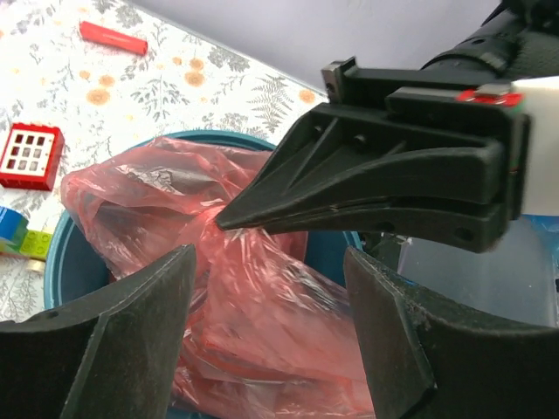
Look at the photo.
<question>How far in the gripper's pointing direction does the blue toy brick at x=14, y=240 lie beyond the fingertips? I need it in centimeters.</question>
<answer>~14 centimeters</answer>
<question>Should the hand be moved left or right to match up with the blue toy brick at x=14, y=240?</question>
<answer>Left</answer>
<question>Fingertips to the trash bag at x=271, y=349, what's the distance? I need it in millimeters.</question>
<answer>~65 millimeters</answer>
